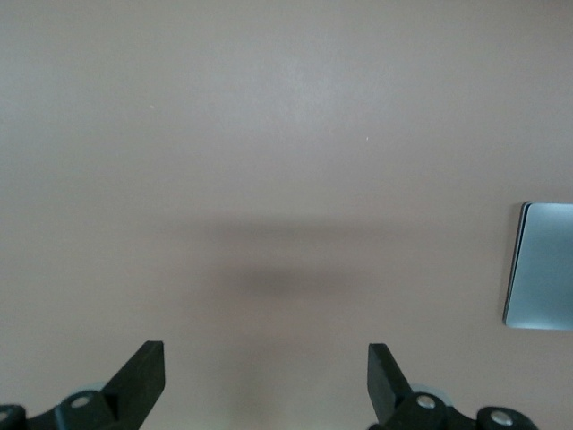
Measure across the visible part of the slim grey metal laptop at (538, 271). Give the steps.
Real span ≈ 21.0 cm
Edge pixels: (538, 202), (538, 328)
Apparent span = 328 − 202 = 126 px
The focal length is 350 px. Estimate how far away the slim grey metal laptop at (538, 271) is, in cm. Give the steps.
Depth = focal length × real span / apparent span = 350 × 21.0 / 126 = 58.3 cm
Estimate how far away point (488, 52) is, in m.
0.50
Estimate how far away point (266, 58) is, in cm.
50.7
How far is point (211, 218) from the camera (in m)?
0.56
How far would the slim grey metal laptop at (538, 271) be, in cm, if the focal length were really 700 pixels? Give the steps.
Depth = focal length × real span / apparent span = 700 × 21.0 / 126 = 116.7 cm
